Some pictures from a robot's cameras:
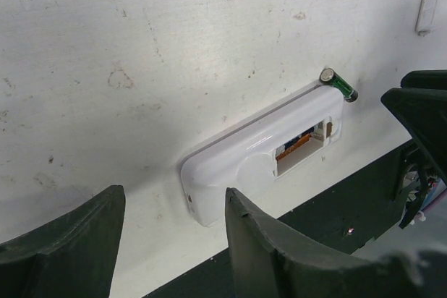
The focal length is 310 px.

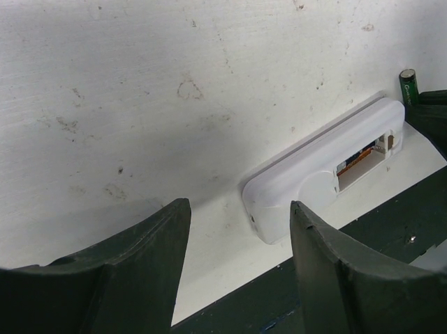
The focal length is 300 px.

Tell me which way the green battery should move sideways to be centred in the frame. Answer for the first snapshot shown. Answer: left
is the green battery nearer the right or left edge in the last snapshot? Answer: right
